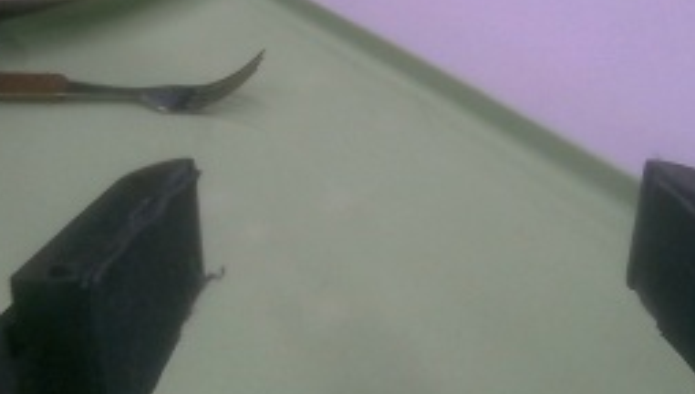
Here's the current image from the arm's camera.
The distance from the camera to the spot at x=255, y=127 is 27.4 cm.
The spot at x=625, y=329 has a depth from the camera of 19.2 cm.
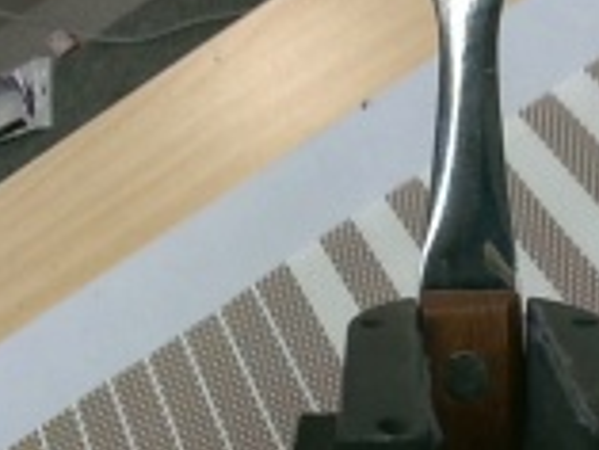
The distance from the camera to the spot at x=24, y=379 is 26.7 cm.
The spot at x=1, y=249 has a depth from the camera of 33.2 cm.
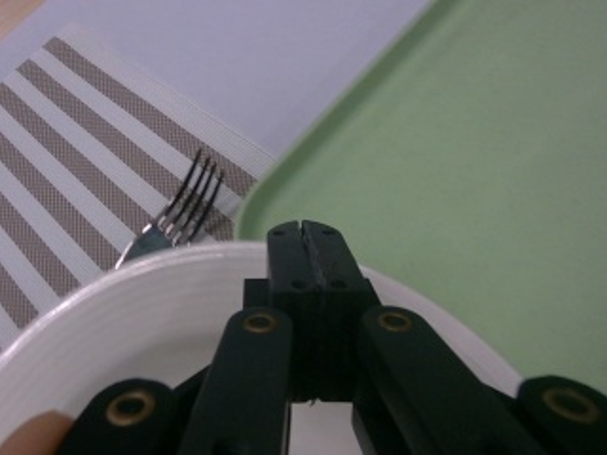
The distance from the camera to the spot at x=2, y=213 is 21.0 cm.
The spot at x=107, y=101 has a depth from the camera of 23.5 cm.
